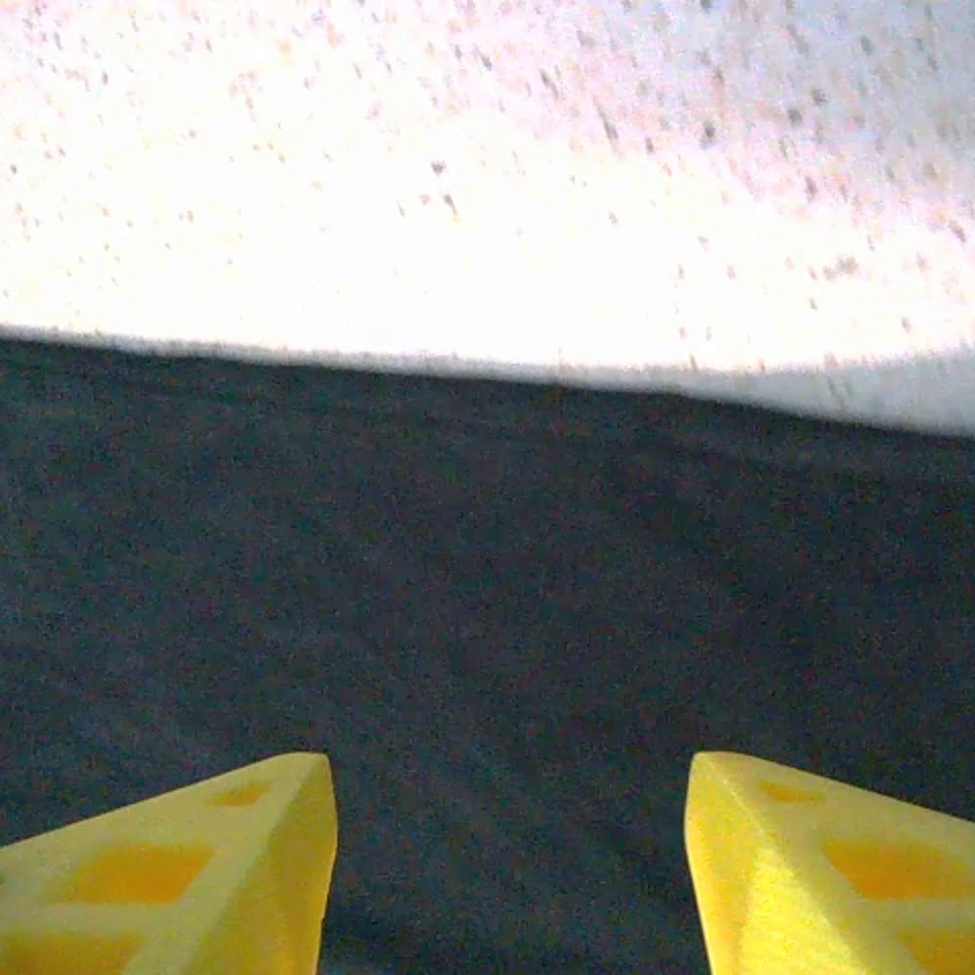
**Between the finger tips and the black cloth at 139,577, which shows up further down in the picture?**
the finger tips

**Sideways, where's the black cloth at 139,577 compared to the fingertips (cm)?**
left 11.8

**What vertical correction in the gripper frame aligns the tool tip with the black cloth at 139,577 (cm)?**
down 6.6

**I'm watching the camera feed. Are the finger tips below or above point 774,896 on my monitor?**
above

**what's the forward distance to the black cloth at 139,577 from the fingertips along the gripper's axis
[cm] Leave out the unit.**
15.1

